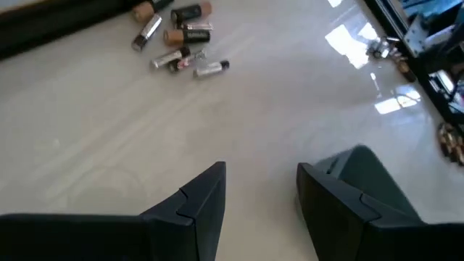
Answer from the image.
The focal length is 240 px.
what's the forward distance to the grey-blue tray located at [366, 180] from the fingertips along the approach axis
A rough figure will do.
16 centimeters from the fingertips.
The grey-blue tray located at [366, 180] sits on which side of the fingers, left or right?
right
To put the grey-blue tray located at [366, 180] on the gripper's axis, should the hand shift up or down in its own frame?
You'd move down.
